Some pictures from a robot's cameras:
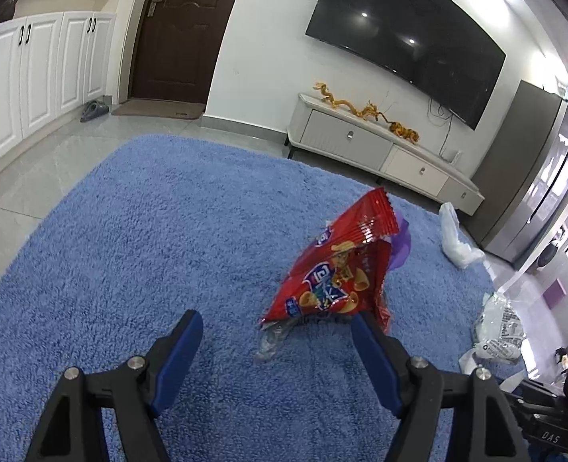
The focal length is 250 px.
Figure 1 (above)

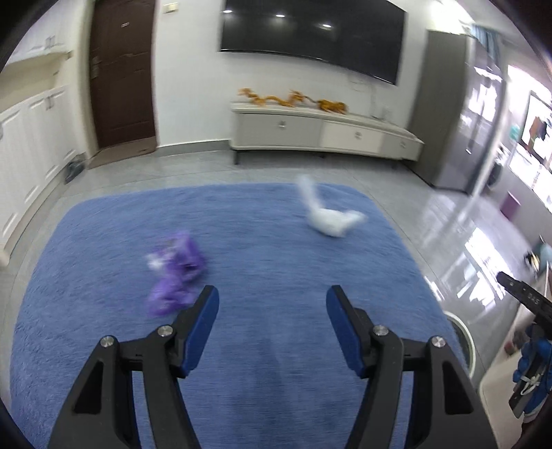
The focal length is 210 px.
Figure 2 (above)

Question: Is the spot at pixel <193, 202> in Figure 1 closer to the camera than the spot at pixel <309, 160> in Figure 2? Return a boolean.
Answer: True

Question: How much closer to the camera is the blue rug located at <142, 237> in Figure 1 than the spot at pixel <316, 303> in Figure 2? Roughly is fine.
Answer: 3 cm

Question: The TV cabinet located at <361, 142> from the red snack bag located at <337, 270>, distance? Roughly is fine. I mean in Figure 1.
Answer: Around 150 cm

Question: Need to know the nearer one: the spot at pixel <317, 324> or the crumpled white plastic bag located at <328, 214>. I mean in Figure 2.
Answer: The spot at pixel <317, 324>

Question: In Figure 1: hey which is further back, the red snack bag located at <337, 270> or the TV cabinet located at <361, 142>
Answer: The TV cabinet

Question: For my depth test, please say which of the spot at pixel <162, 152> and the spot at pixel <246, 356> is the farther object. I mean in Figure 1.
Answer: The spot at pixel <162, 152>

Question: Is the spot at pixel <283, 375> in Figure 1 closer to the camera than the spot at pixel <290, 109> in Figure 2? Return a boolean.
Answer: True

